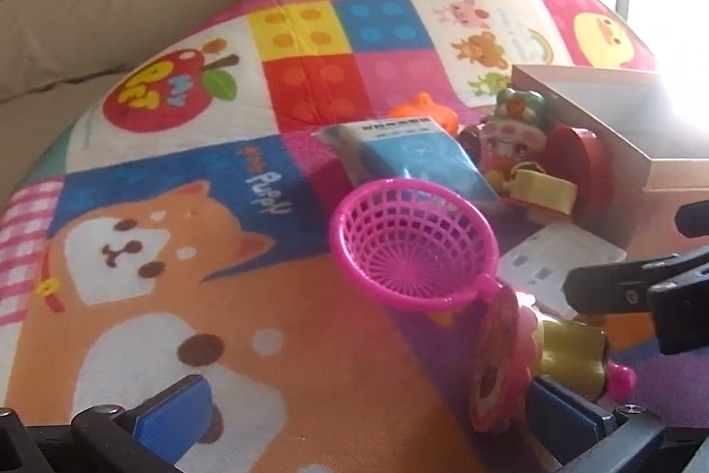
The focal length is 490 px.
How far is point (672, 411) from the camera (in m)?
0.18
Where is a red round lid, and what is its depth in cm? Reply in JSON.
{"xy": [575, 156], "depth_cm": 26.6}
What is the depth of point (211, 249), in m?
0.29
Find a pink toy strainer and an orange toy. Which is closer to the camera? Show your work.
Pink toy strainer: pixel (414, 245), depth ≈ 26.1 cm
Orange toy: pixel (425, 102), depth ≈ 36.9 cm
Comparison: 26.1 < 36.9
Answer: pink toy strainer
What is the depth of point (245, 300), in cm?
25.0
